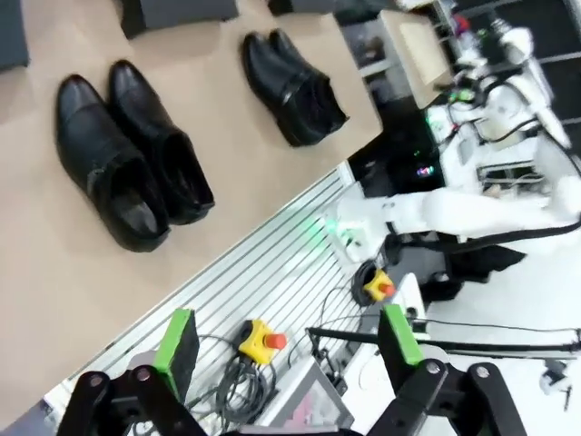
Point [431, 101] appears at a camera distance of 1.816 metres.
From the viewpoint of this photo, point [470, 34] is 3.516 metres away.
As far as I can tell, point [378, 295] is 1.039 metres from the camera.
